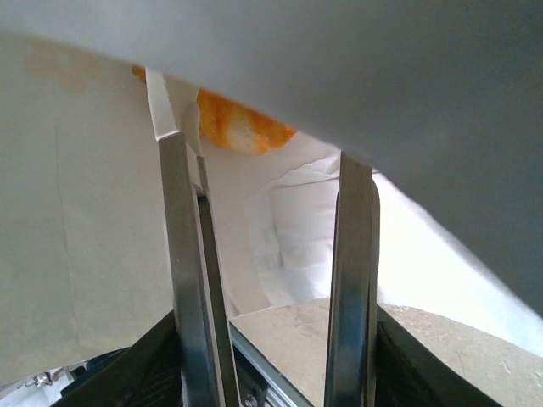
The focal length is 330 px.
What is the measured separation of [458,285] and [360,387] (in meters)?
0.120

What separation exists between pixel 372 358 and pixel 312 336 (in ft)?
0.670

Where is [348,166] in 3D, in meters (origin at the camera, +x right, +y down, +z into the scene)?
(0.020, -0.009, 0.088)

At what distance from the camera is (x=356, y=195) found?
8.5 centimetres

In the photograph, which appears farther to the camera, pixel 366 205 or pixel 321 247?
pixel 321 247

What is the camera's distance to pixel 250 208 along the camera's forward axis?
269 millimetres

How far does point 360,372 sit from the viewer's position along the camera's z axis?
0.238 feet

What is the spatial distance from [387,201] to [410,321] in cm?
7.5

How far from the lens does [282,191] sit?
23.6cm

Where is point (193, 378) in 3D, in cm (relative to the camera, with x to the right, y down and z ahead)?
(-1.8, 4.0, 7.5)

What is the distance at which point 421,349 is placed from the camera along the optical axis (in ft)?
0.223

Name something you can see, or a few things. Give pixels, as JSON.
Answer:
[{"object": "fake bread", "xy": [238, 123]}]

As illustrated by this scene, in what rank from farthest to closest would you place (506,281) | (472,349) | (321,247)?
1. (321,247)
2. (472,349)
3. (506,281)

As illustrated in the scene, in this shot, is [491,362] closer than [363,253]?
No

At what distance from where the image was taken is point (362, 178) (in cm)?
8.6

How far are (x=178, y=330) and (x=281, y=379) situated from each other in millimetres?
292

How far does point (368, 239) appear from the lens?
0.264 feet

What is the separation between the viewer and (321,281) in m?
0.236
